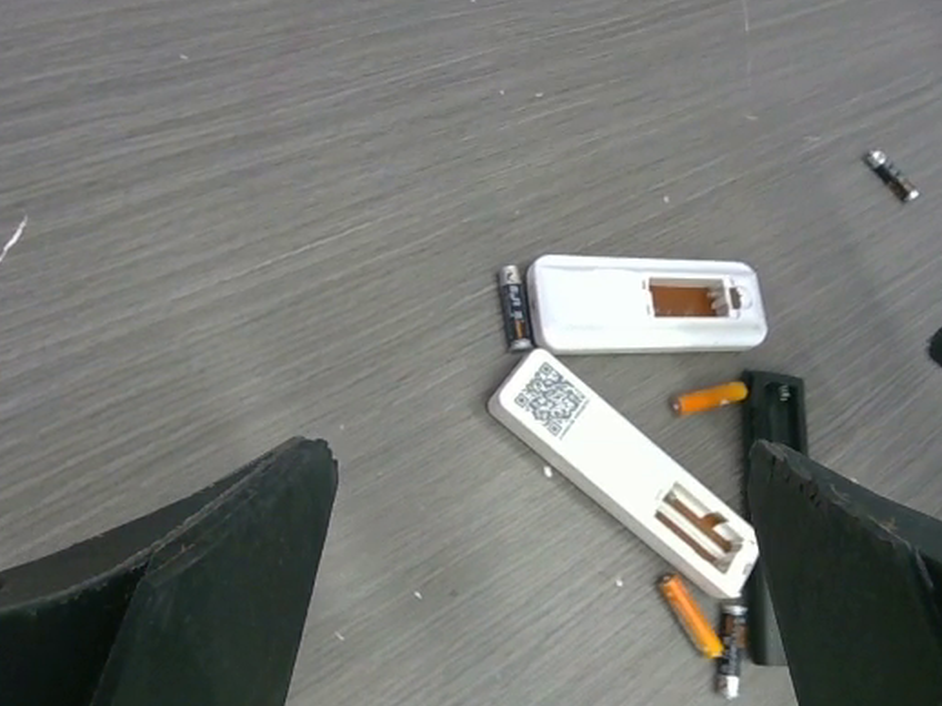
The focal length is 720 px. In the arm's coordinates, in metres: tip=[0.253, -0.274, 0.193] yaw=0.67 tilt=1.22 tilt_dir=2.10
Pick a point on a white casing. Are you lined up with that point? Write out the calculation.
White casing: pixel (581, 435)
Spot straight below the gripper: (393, 535)
Offset right in the picture ≈ 0.077 m
Offset up in the picture ≈ 0.045 m
Picture right, in the arm's axes = (cos(yaw), sin(yaw)) = (cos(0.67), sin(0.67)) = (0.784, 0.621)
Picture up, in the arm's axes = (-sin(yaw), cos(yaw)) = (-0.621, 0.784)
Move = offset right × picture right + offset up × picture up = 0.077 × (0.784, 0.621) + 0.045 × (-0.621, 0.784) = (0.032, 0.083) m
New position = tip + move = (0.253, -0.274) + (0.032, 0.083) = (0.285, -0.191) m
Length of the move = √(0.032² + 0.083²) = 0.089 m
Lined up (within 0.02 m)? 0.089 ≥ 0.02, so no
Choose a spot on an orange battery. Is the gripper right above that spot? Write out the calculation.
Orange battery: pixel (697, 630)
Spot straight below the gripper: (393, 535)
Offset right in the picture ≈ 0.143 m
Offset up in the picture ≈ -0.039 m
Picture right, in the arm's axes = (cos(yaw), sin(yaw)) = (cos(0.67), sin(0.67)) = (0.784, 0.621)
Picture up, in the arm's axes = (-sin(yaw), cos(yaw)) = (-0.621, 0.784)
Move = offset right × picture right + offset up × picture up = 0.143 × (0.784, 0.621) + (-0.039) × (-0.621, 0.784) = (0.136, 0.058) m
New position = tip + move = (0.253, -0.274) + (0.136, 0.058) = (0.389, -0.216) m
Length of the move = √(0.136² + 0.058²) = 0.148 m
Lined up (within 0.02 m)? 0.148 ≥ 0.02, so no
